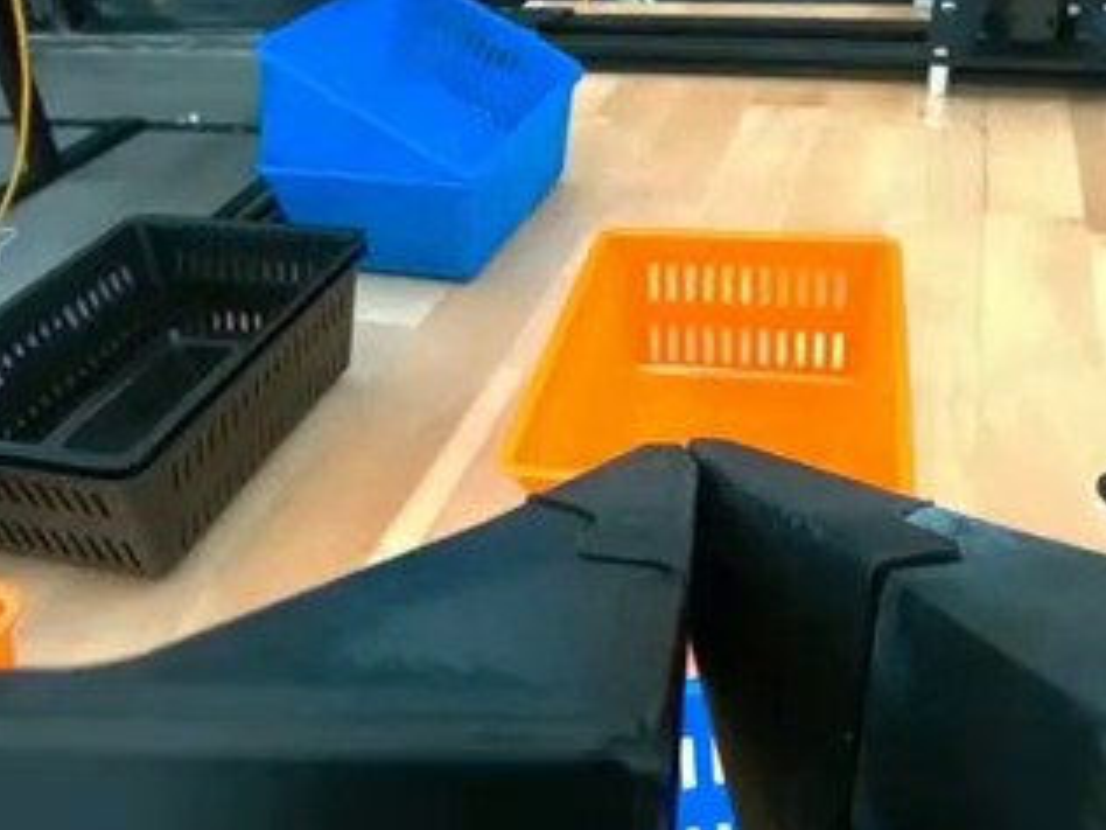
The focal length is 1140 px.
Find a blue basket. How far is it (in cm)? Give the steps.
Position in the image: (414, 85)
Endpoints: (263, 43), (540, 202)
Size in the image = √((540 - 263)² + (202 - 43)²) = 319 px
Actual size ≈ 15.8 cm
Depth = focal length × actual size / size in the image = 1140 × 15.8 / 319 = 56.5 cm
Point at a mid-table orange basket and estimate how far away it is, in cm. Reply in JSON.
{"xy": [733, 330], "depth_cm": 45.0}
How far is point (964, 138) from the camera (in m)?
0.673
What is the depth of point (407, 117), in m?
0.610
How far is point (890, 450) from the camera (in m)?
0.361
